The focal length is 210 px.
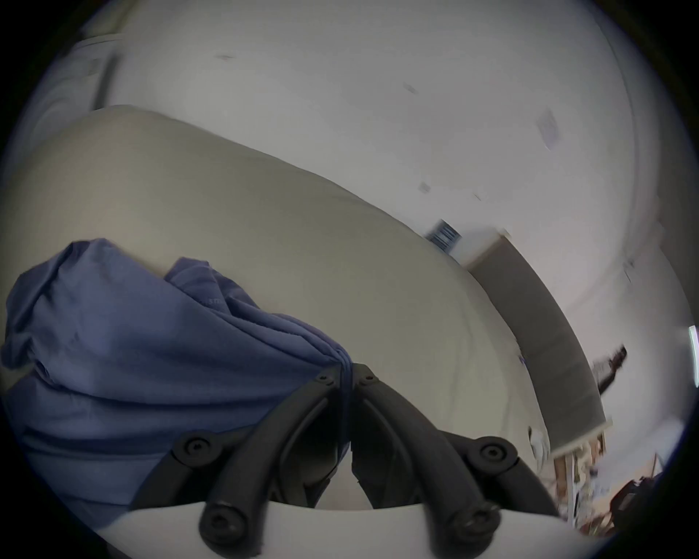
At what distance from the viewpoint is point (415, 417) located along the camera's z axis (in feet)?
0.20

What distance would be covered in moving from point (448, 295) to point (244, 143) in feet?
2.86

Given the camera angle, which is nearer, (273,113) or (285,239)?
(285,239)

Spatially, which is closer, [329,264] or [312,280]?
[312,280]

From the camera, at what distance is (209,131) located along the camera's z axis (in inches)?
17.23

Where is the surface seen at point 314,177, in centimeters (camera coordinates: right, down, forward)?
(-11.5, -32.9, 60.1)

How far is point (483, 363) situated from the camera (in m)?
0.46

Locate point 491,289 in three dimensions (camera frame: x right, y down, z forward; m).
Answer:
(0.748, 0.048, 0.930)

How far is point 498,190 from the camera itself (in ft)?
2.72

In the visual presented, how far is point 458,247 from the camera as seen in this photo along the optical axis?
1.10 metres

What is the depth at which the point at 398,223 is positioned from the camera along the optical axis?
78.6cm

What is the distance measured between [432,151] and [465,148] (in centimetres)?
16.4

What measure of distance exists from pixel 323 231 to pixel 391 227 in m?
0.35

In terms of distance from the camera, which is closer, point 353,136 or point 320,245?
point 320,245

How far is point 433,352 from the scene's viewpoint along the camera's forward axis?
14.22 inches

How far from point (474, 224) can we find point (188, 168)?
4.022 feet

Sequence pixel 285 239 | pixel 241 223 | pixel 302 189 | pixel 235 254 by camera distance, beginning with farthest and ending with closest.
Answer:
pixel 302 189 > pixel 285 239 > pixel 241 223 > pixel 235 254

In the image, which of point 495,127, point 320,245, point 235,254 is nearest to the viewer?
point 235,254

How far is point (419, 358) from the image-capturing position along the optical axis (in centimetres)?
32.4

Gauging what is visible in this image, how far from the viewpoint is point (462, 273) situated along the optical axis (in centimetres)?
92.5

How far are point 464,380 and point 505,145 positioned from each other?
1.01m

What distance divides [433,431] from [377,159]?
0.83 m

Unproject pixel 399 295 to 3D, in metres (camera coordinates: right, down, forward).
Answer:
(0.102, 0.031, 0.418)
